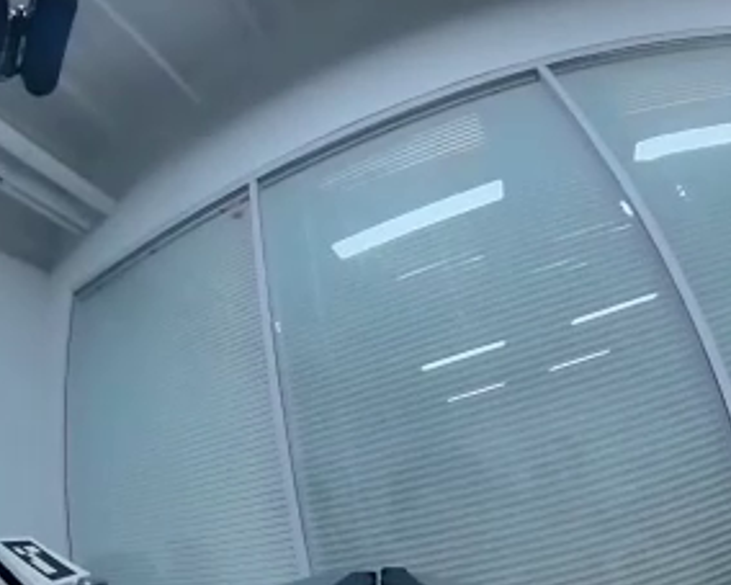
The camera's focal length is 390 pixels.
- What is the distance between the camera and the spot at pixel (523, 210), in cm?
- Approximately 104.8 centimetres.
- The spot at pixel (114, 166) — depth, in cm?
- Approximately 195.8 centimetres.
- What's the difference between how far the spot at pixel (528, 235) is and how far the spot at pixel (526, 431) is from the camera, in cm?
- Approximately 20.5 centimetres.
- Give the depth of the spot at pixel (559, 194) relative to the camera. Measure in cm.
- Approximately 103.1 centimetres.
- the depth at the spot at pixel (60, 243), in cm?
- Approximately 190.2 centimetres.
- What's the depth to the spot at pixel (619, 565), in cm?
- Approximately 60.5 centimetres.
- Using depth, how far is the spot at pixel (619, 565) from the spot at pixel (526, 431), in cm?
- Approximately 37.1 centimetres.
- Checking: how far is the spot at pixel (559, 194) from the spot at pixel (523, 210), in cm?
- Approximately 11.3 centimetres.
